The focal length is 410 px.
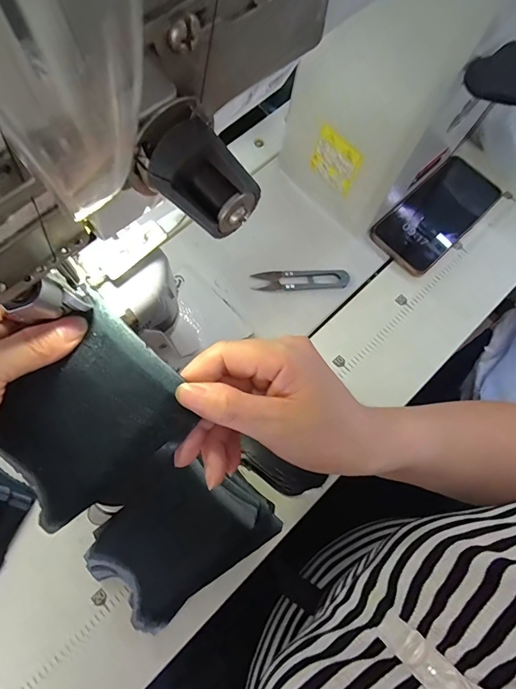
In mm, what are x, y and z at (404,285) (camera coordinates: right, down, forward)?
(160, -64, 445)

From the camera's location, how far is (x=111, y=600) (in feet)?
1.118

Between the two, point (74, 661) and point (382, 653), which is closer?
point (382, 653)

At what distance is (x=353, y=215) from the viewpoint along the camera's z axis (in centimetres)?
42.8

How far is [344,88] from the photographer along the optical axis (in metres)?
0.330

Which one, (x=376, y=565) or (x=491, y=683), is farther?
(x=376, y=565)

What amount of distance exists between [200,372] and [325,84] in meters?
0.273

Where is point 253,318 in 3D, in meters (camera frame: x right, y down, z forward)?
(-0.005, -0.027, 0.421)

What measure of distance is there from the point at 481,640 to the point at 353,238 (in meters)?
0.365

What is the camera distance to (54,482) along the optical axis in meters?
0.228

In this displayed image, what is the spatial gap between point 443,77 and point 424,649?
338mm

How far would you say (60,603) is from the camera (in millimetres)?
342

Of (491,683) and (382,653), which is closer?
(491,683)

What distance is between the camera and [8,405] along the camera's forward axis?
21.7cm

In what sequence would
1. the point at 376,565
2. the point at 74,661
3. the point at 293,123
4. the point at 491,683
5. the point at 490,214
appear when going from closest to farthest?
the point at 491,683, the point at 376,565, the point at 74,661, the point at 293,123, the point at 490,214

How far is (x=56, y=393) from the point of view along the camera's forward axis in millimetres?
220

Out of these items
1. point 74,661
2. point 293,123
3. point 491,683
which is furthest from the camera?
point 293,123

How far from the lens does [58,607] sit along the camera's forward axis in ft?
1.118

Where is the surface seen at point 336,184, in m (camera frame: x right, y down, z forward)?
(0.080, -0.162, 0.414)

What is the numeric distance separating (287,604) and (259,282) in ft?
1.081

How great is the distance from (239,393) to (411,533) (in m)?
0.140

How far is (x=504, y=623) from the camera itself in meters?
0.186

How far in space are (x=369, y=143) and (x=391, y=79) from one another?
0.190 feet
